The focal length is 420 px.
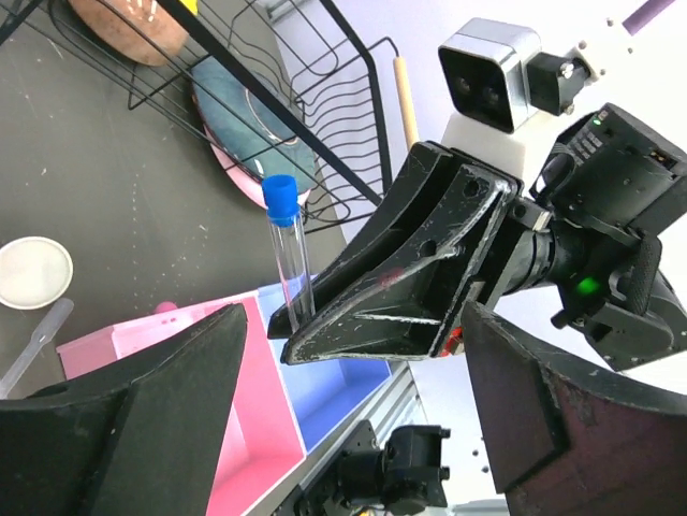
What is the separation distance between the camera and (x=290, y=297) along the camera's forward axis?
179 millimetres

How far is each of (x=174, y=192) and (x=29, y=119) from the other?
0.14 metres

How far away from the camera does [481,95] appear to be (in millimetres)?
195

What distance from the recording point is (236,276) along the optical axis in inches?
19.42

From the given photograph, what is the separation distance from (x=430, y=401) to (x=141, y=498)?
805 mm

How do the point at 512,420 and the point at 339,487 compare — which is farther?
the point at 339,487

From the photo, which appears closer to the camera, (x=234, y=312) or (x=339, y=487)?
(x=234, y=312)

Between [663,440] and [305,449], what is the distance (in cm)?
39.1

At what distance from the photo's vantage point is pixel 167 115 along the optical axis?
0.47 m

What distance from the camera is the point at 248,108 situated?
506 mm

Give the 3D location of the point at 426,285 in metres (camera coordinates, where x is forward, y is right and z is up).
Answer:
(0.217, 0.040, -0.014)

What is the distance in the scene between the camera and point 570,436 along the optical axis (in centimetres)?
7.3

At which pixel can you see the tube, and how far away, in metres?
(290, 253), 0.164 metres

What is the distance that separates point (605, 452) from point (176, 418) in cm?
8.3

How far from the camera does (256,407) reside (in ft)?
1.37

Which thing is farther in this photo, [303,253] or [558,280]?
[558,280]

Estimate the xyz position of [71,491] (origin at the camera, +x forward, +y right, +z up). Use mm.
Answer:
(63, -42, -36)

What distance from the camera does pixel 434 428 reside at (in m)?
0.49
